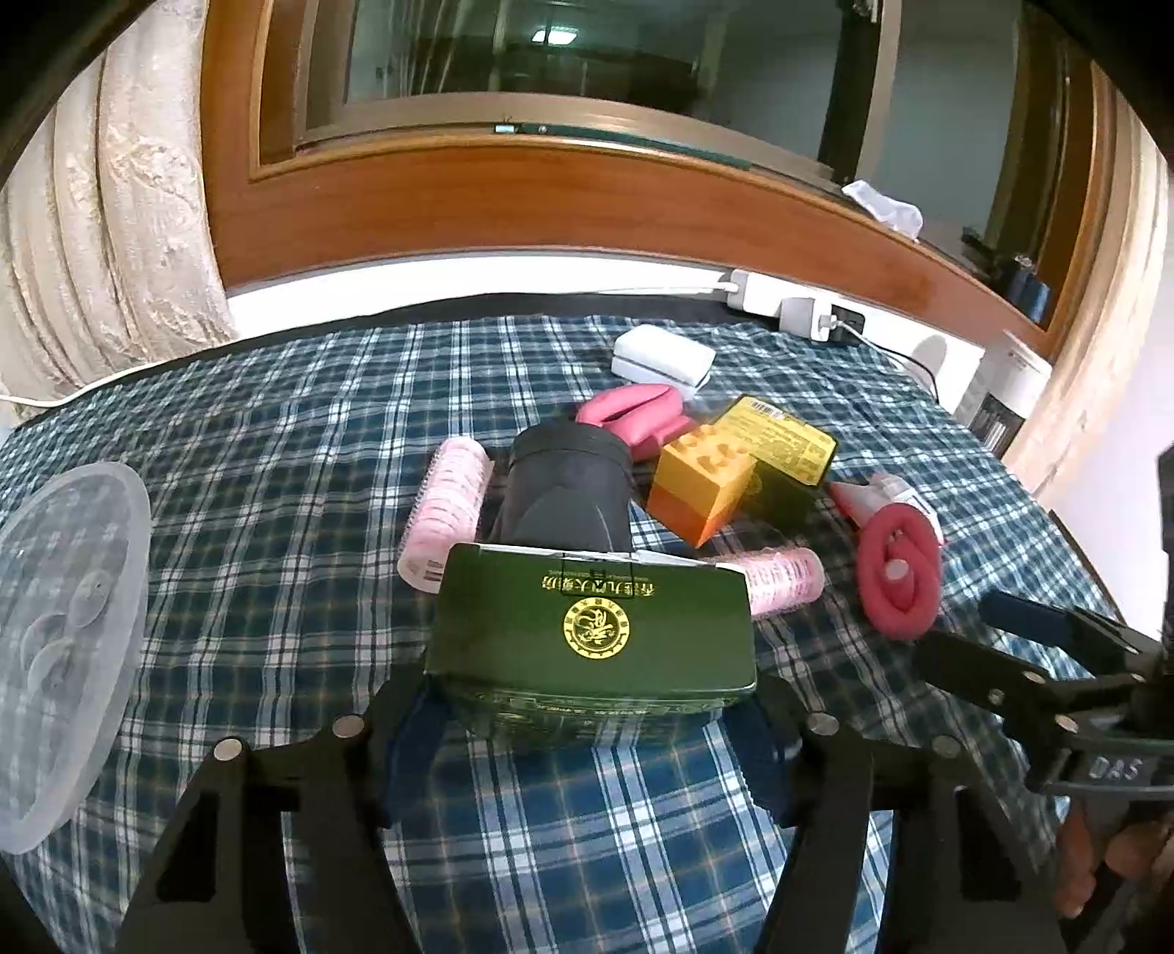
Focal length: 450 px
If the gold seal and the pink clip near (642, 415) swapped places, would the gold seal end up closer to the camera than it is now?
no
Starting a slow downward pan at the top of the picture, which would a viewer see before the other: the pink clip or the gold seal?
the pink clip
